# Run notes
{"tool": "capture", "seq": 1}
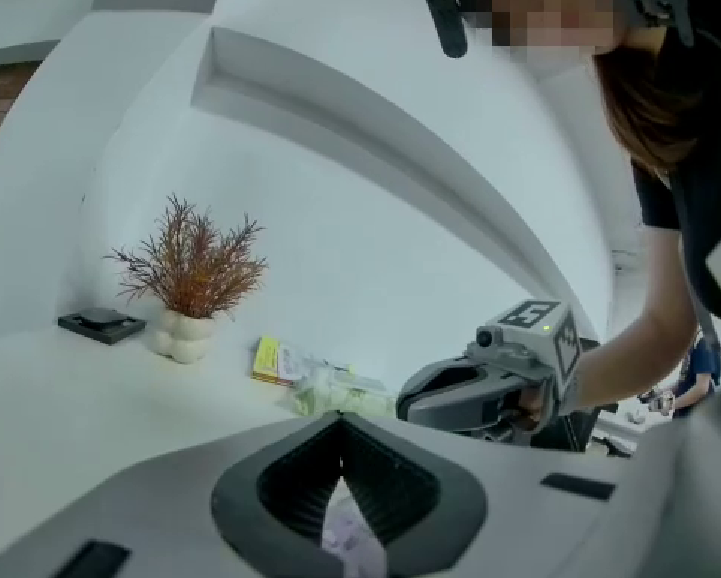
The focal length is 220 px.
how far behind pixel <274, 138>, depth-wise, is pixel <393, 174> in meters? Around 0.170 m.
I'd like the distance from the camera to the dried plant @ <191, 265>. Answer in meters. Around 0.288 m.
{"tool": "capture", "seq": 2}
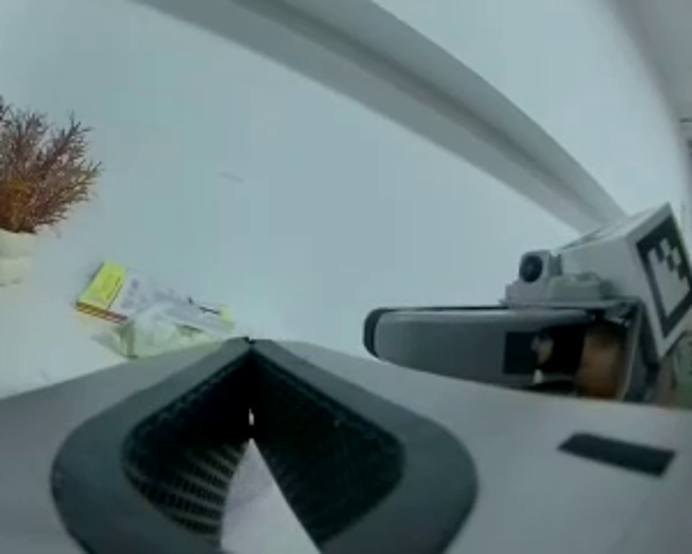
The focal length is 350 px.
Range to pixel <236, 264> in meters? Around 0.718 m.
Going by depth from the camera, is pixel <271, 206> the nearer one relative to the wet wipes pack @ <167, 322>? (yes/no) No.
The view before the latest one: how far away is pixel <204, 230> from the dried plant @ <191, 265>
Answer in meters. Around 0.058 m.
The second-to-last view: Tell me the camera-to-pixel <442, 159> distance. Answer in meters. Around 0.671 m.
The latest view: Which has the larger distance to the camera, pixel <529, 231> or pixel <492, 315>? Pixel <529, 231>.
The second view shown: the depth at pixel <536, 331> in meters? Around 0.155 m.
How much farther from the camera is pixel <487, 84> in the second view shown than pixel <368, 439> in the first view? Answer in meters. 0.760 m.
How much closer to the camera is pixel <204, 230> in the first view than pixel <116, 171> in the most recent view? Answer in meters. 0.249 m.
